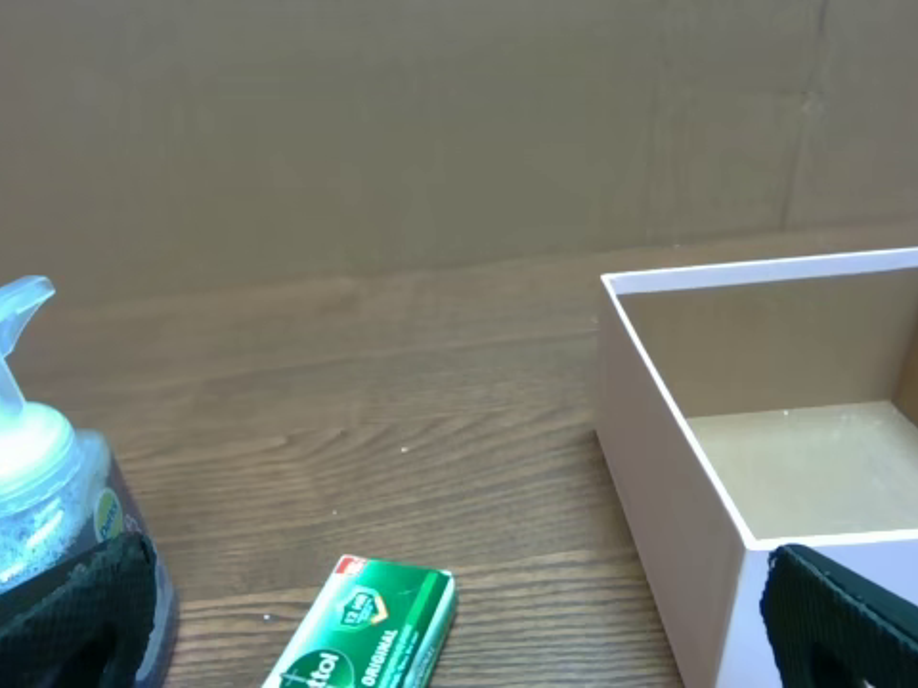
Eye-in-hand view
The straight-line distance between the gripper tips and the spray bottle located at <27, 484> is 0.181 m.
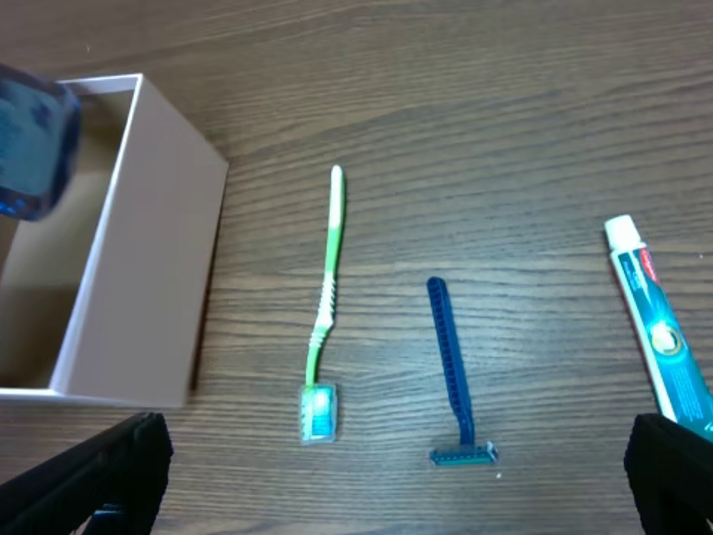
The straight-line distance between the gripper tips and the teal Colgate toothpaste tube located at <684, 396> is 0.235 m.
